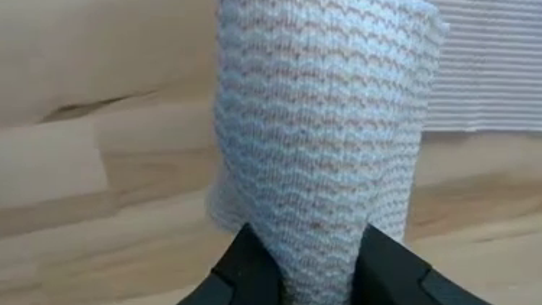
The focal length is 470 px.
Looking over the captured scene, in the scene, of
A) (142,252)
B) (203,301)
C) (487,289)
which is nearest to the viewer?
(203,301)

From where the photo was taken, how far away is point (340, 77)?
0.08 m

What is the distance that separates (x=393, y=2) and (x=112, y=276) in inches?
7.00

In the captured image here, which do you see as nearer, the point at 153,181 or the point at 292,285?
the point at 292,285

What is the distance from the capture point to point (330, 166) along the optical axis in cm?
8.0

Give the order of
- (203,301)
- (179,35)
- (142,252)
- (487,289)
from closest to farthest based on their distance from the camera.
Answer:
(203,301)
(179,35)
(142,252)
(487,289)

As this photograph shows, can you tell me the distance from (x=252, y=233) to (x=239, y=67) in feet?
0.10

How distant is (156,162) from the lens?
196mm

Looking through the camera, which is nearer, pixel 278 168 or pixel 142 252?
pixel 278 168

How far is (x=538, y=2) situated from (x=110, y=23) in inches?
7.19

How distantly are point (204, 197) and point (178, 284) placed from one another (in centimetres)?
4.6

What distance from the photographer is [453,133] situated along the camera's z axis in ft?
0.73

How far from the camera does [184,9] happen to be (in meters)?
0.18

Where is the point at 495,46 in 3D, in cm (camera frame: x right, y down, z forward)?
(10.0, -4.7, 21.1)

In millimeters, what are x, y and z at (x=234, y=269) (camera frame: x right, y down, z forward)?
(-6, 18, 73)

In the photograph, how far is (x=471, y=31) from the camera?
206 mm

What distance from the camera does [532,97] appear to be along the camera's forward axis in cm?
22.4

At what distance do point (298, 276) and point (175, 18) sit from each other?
0.13m

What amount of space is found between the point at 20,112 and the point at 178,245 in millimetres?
86

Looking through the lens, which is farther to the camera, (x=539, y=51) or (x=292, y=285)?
(x=539, y=51)

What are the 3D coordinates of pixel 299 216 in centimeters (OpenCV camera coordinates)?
(0.5, 1.1, 8.1)

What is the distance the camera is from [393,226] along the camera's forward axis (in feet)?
0.39

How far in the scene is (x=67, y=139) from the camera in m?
0.18
